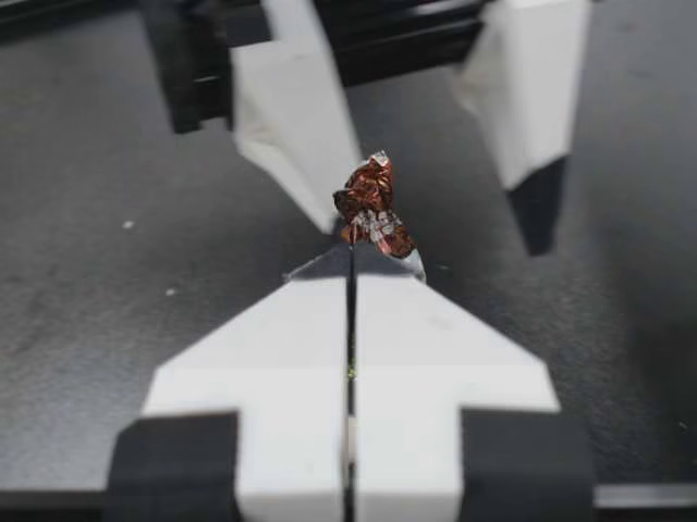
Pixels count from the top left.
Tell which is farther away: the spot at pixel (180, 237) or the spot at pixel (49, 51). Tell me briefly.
The spot at pixel (49, 51) is the more distant one.
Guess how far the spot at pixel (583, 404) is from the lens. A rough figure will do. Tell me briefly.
About 327 mm from the camera.
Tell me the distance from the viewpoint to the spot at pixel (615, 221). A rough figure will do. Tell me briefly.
Estimated at 373 mm.
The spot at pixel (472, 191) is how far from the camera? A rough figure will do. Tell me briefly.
I'd estimate 400 mm.
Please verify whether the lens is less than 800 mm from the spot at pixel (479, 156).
Yes.
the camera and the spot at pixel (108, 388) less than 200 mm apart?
No.
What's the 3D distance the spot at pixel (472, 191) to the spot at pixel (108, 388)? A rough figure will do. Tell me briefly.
231 mm
